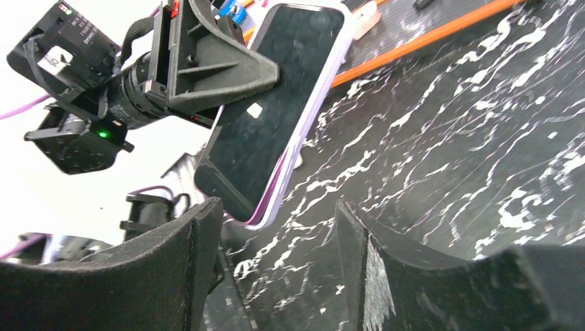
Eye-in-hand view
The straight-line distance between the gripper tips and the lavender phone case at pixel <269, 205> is 0.04 metres.
